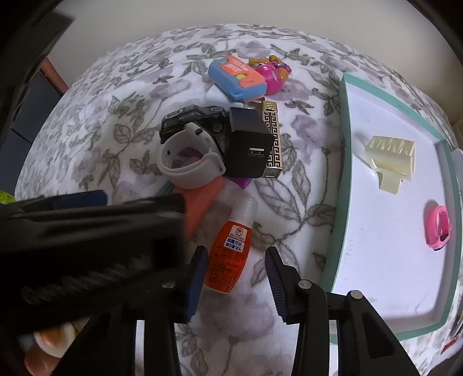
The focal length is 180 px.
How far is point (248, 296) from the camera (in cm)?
12.9
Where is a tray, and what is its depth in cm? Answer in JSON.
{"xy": [380, 253], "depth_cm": 12.1}
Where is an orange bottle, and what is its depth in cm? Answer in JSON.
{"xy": [229, 252], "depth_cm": 12.2}
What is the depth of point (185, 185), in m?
0.129
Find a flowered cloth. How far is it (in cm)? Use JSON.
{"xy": [98, 140], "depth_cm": 19.8}
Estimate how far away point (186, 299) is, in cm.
6.5
